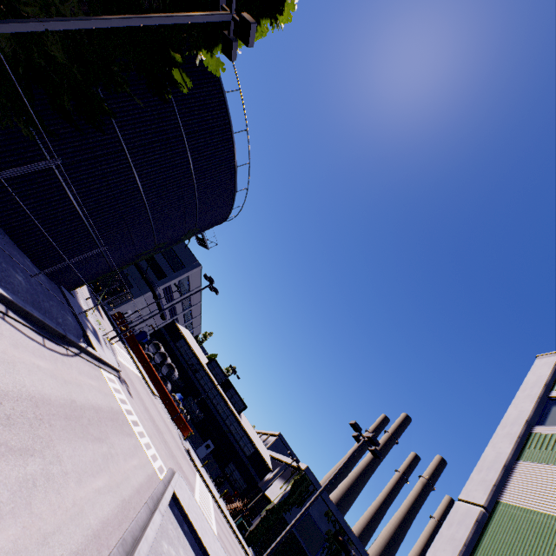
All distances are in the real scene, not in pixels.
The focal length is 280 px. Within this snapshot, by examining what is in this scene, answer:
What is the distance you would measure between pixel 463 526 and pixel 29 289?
53.9 ft

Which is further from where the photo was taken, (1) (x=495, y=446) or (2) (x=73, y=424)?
(1) (x=495, y=446)

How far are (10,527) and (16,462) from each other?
1.18 metres

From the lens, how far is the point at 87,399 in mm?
10195

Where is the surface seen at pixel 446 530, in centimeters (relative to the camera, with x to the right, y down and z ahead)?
(485, 728, 802)

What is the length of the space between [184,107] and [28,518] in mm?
16292

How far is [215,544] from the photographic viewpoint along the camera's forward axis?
15.4 metres

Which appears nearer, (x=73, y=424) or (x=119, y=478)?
(x=73, y=424)

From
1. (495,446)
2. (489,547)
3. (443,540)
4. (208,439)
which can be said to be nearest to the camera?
(489,547)

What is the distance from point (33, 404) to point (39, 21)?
9261mm

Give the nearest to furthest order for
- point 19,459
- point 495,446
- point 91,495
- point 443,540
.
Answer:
point 19,459 → point 91,495 → point 443,540 → point 495,446

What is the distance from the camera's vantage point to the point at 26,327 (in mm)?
8680

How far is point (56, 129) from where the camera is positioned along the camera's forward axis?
11.8m

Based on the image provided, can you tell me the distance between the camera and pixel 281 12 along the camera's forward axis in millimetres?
13078

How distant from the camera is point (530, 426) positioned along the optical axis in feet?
30.7

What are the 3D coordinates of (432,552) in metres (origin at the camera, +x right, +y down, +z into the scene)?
(4.30, 7.64, 7.75)

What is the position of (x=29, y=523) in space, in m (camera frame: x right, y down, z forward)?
(-3.85, 3.80, 4.30)

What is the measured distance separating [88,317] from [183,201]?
416 inches

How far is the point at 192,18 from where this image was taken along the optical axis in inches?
346

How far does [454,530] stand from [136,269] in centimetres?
4596

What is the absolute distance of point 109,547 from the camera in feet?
19.6

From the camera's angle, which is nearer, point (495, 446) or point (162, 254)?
point (495, 446)

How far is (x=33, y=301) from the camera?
1077cm
